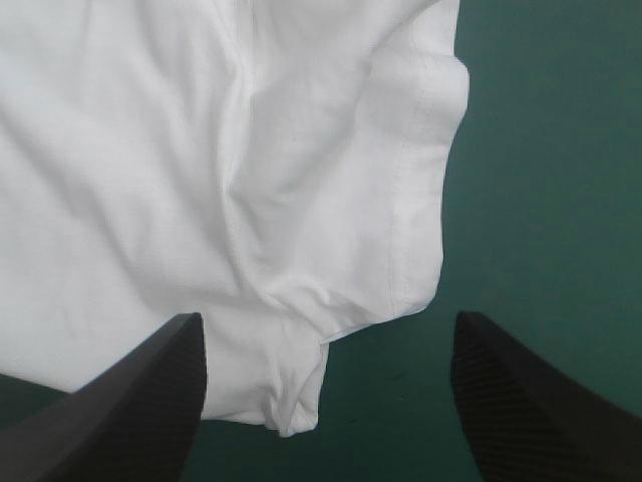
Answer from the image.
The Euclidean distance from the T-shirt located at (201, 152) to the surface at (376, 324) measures 11.7 cm.
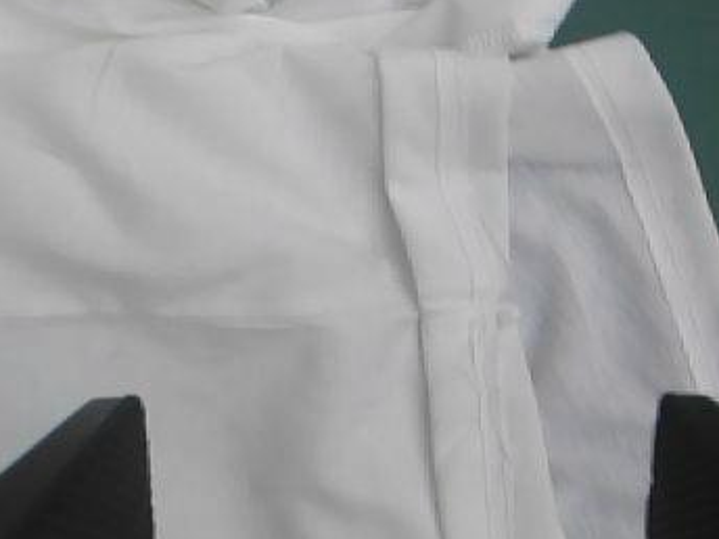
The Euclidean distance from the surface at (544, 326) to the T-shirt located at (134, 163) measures 13.0 cm.
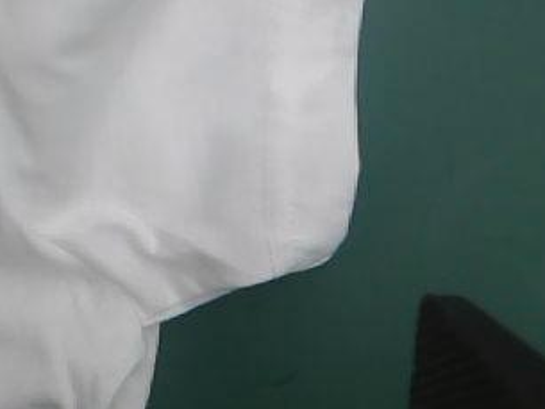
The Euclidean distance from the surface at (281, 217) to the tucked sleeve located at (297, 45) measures 4.4 cm.
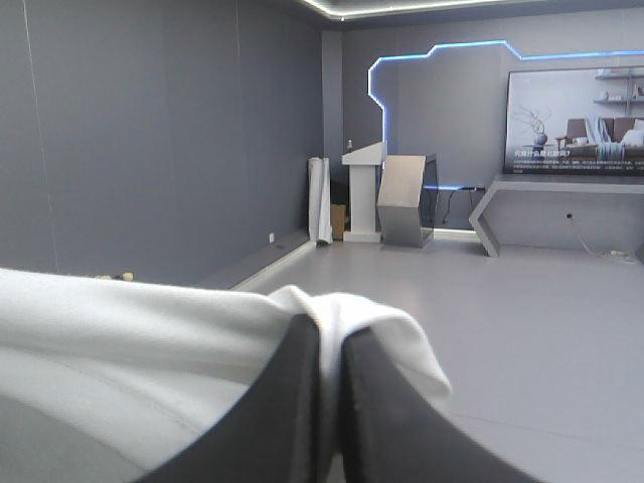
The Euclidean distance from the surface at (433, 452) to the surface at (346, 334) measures 4.1 cm.
